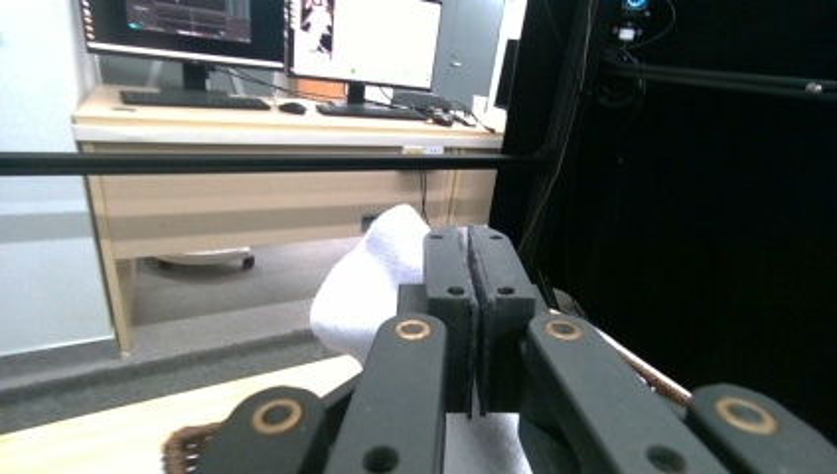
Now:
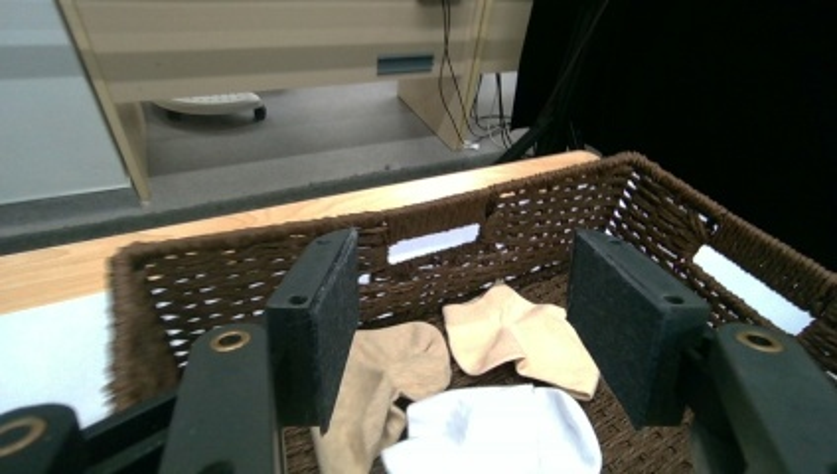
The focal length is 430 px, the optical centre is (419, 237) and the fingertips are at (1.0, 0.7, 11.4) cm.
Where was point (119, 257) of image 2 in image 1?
[172, 442]
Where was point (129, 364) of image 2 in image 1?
out of view
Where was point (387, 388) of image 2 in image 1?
out of view
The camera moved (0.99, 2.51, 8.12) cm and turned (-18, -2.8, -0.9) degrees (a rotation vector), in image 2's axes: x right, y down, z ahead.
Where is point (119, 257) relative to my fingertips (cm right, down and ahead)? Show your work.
In image 1: (172, 442)
Lens distortion: small
Corrected for the turn = (172, 442) rotated by (18, 2.8, 0.9) degrees = (217, 287)
Shift in x = 217 - 119 = 98 px
Pixels from centre = 217 - 419 = -202 px
Depth = (focal length · move right - pixels from centre · move ahead) / shift = (430 · 0.99 - (-202) · 8.12) / 98 = (425.7 - (-1640.24)) / 98 = 2065.94 / 98 = 21.1 cm
Right of the camera ≈ -14.9 cm
Down from the camera ≈ 1.0 cm
Offset = (right, down, depth) - fingertips = (-14.9, 1.0, 21.1) - (1.0, 0.7, 11.4) = (-15.9, 0.3, 9.7) cm
Would the fingertips close on that exact spot? no
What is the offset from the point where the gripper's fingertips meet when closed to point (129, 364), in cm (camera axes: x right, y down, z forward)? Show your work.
In image 1: out of view, so can't triangulate
Estimated depth ≈ 17.0 cm
Right of the camera ≈ -11.6 cm
Down from the camera ≈ 5.1 cm
Offset = (right, down, depth) - fingertips = (-11.6, 5.1, 17.0) - (1.0, 0.7, 11.4) = (-12.6, 4.4, 5.6) cm
Would the fingertips close on that exact spot? no
